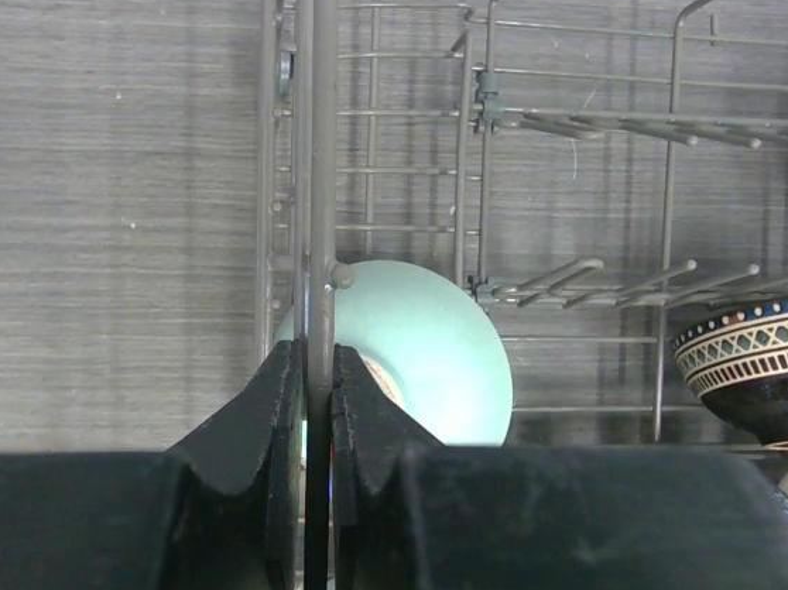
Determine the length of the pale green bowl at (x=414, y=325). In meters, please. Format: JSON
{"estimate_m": 0.097}
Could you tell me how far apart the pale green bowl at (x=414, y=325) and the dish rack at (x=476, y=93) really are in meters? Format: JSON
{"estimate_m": 0.179}
